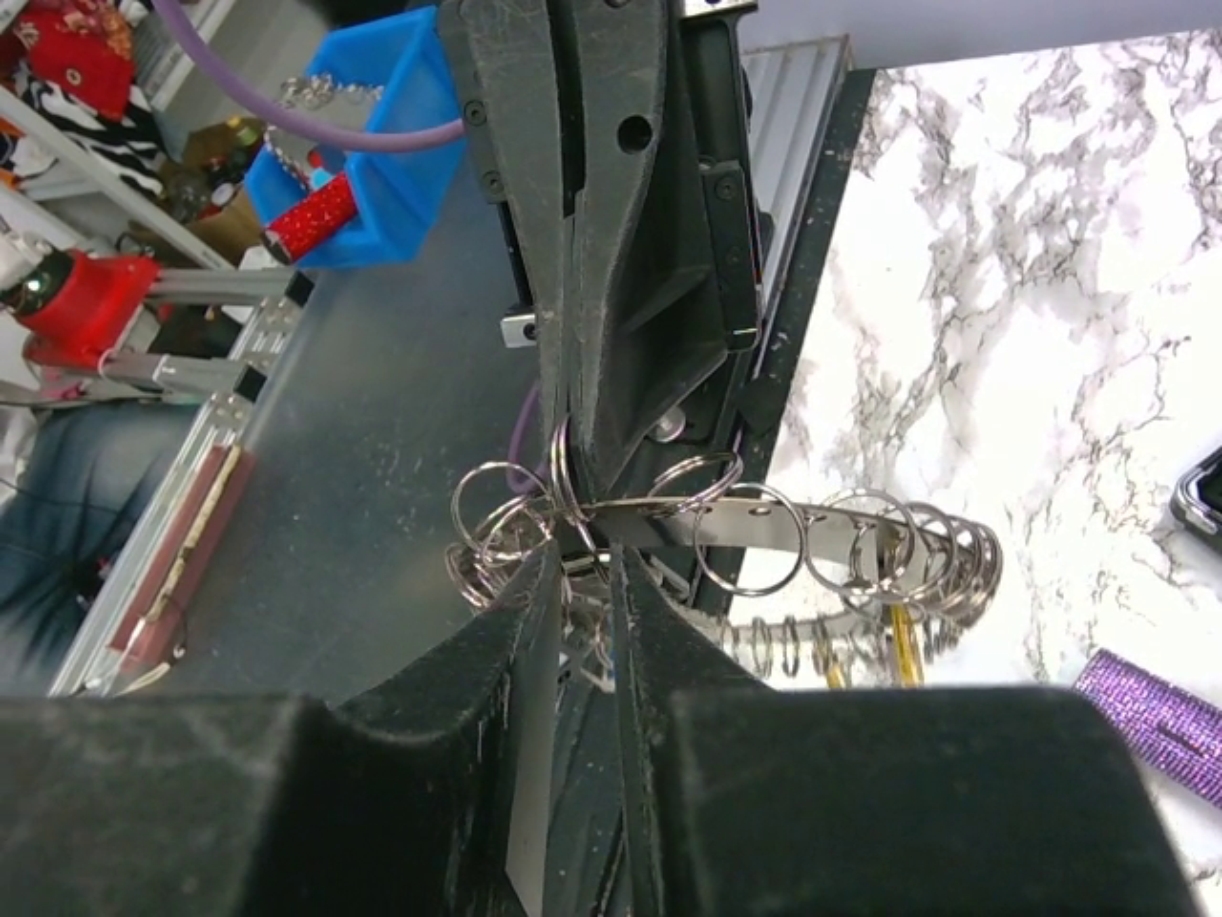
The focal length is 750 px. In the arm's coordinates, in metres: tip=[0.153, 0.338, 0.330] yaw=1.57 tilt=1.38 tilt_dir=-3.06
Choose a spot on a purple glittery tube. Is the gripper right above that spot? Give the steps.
Purple glittery tube: pixel (1169, 726)
Going straight down, the gripper lands at: (601, 574)
Offset right in the image ~ 0.154 m
Offset up in the image ~ -0.003 m
Image right, in the arm's axes = (cos(yaw), sin(yaw)) = (cos(1.57), sin(1.57)) = (0.001, 1.000)
Image up, in the arm's axes = (-sin(yaw), cos(yaw)) = (-1.000, 0.001)
Move = offset right * image right + offset up * image up = 0.154 * (0.001, 1.000) + (-0.003) * (-1.000, 0.001) = (0.003, 0.154) m
New position = tip + move = (0.153, 0.338) + (0.003, 0.154) = (0.156, 0.492) m
Distance to move = sqrt(0.003**2 + 0.154**2) = 0.154 m
Lined up (within 0.02 m)? 0.154 >= 0.02, so no
